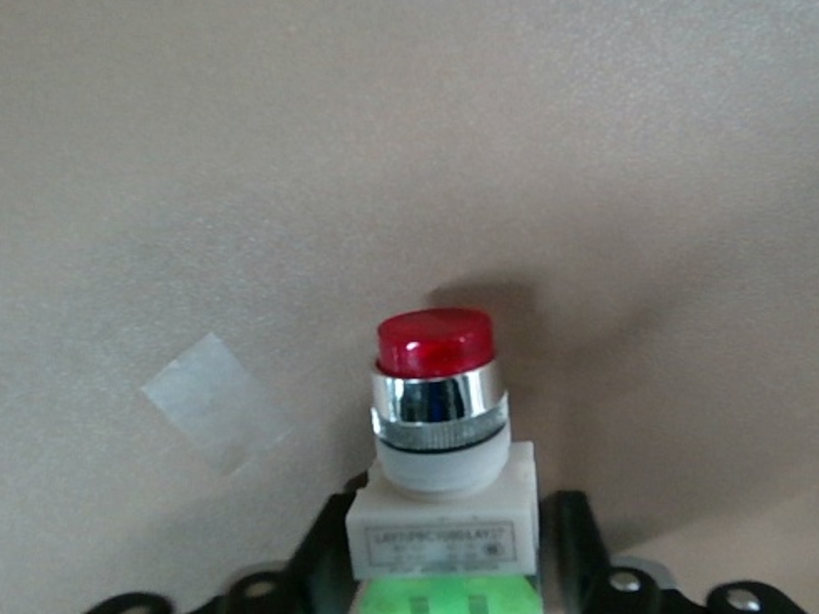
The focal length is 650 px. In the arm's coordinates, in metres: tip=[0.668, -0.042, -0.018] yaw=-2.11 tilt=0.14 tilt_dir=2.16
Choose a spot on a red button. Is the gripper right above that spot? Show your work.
Red button: at (432, 342)
Going straight down, the gripper lands at: (461, 526)
Offset right in the picture ≈ 0.000 m
Offset up in the picture ≈ 0.060 m
Picture right, in the arm's axes = (cos(yaw), sin(yaw)) = (cos(-2.11), sin(-2.11)) = (-0.513, -0.858)
Picture up, in the arm's axes = (-sin(yaw), cos(yaw)) = (0.858, -0.513)
Move = offset right × picture right + offset up × picture up = 0.000 × (-0.513, -0.858) + 0.060 × (0.858, -0.513) = (0.051, -0.031) m
Goal = tip + move = (0.668, -0.042) + (0.051, -0.031) = (0.719, -0.073) m
Distance to move = √(0.051² + (-0.031)²) = 0.060 m
Lined up (within 0.02 m)? 0.060 ≥ 0.02, so no
